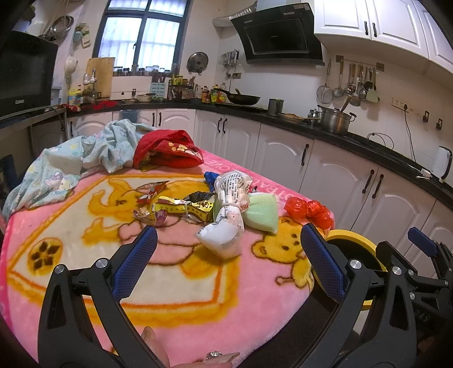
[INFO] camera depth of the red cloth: 19.7 inches.
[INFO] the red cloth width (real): 4.9 inches.
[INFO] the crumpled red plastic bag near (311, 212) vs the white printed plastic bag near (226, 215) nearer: The white printed plastic bag.
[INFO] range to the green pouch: 13.3 inches.
